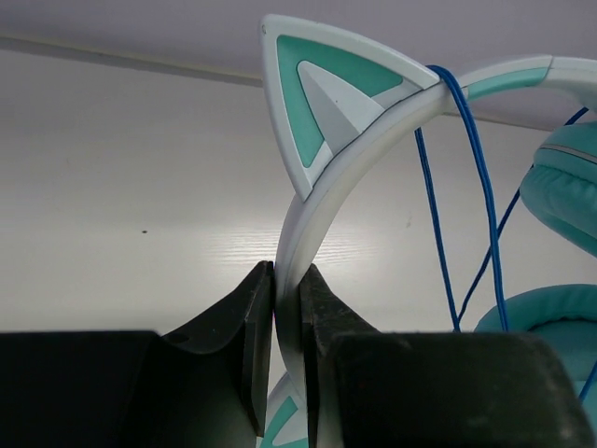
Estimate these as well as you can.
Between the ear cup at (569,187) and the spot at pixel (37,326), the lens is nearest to the ear cup at (569,187).
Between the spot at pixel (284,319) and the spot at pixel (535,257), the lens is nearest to the spot at pixel (284,319).
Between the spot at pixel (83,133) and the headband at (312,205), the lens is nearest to the headband at (312,205).
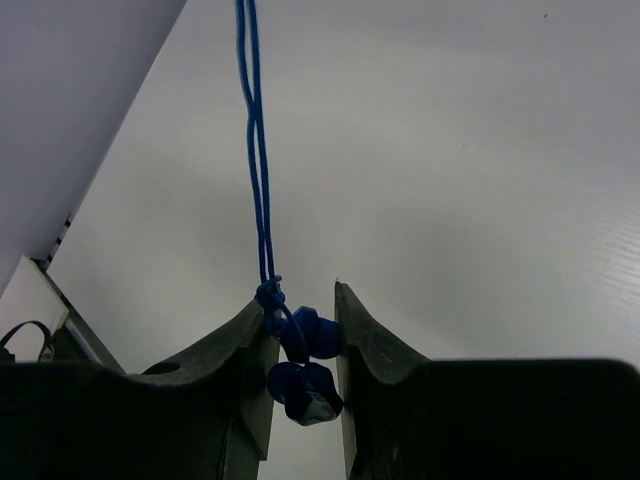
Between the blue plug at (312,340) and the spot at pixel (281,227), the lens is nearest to the blue plug at (312,340).
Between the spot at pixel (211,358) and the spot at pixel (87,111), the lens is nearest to the spot at pixel (211,358).
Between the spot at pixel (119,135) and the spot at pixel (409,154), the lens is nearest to the spot at pixel (409,154).
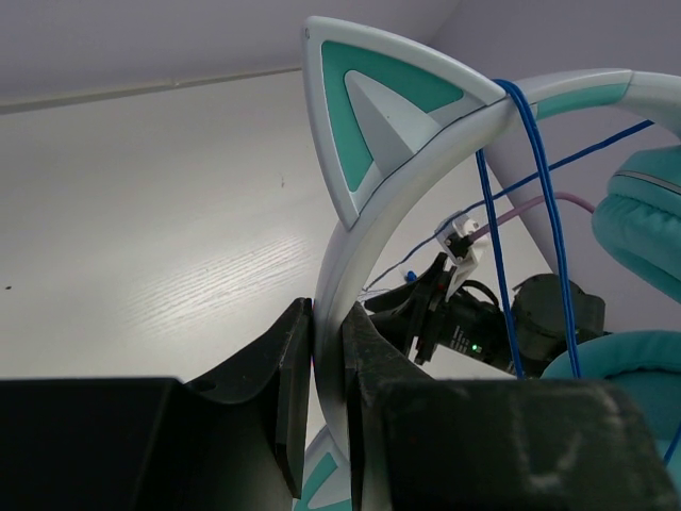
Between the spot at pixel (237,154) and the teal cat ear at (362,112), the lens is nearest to the teal cat ear at (362,112).
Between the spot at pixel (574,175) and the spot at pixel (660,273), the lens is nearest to the spot at pixel (660,273).
